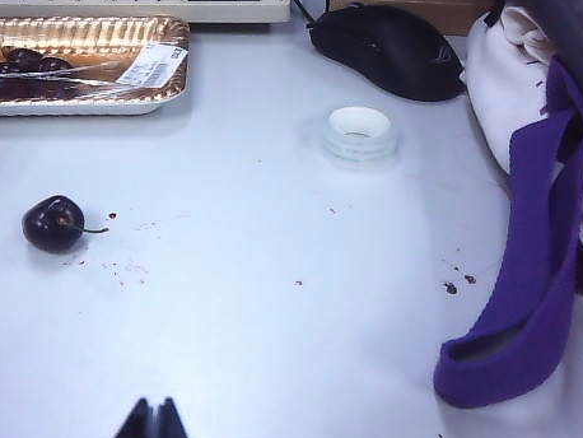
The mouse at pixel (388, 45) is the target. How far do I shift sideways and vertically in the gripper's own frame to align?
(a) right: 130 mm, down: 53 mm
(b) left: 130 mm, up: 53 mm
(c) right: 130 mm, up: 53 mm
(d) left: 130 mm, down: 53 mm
a
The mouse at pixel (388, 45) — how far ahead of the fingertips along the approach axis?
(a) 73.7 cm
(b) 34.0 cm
b
